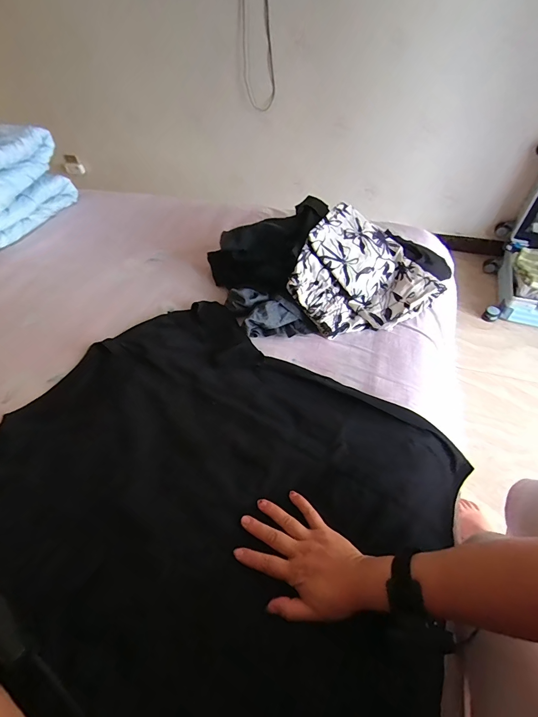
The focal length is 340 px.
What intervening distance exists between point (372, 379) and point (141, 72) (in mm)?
1933

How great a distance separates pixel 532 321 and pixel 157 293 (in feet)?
4.576

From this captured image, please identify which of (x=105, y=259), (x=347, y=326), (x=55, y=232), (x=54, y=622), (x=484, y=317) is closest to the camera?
(x=54, y=622)

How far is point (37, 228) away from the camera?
1022 mm

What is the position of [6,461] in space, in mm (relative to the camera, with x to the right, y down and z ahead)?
(-409, 160, 527)

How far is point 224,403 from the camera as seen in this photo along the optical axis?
1.905ft

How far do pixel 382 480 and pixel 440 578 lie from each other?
0.518 ft

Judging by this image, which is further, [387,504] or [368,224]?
[368,224]

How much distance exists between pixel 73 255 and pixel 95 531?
0.750 metres

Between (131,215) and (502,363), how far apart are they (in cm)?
136.9

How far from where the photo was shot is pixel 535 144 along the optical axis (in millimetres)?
1237

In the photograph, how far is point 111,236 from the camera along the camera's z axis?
0.969m

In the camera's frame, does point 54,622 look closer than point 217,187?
Yes

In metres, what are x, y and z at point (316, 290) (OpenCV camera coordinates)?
(0.096, -0.137, 0.680)

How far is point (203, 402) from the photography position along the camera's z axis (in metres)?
0.586

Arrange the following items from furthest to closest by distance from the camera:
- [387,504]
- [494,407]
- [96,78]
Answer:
[96,78] → [494,407] → [387,504]

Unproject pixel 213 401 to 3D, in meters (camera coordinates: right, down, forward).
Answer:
(-0.097, 0.075, 0.586)

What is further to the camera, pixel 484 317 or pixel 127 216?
pixel 484 317

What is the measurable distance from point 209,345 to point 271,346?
12.2 centimetres

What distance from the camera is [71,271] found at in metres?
0.873

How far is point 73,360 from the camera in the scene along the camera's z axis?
2.170 ft

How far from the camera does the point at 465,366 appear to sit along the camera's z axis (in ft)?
4.021

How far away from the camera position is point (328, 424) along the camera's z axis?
55.5cm
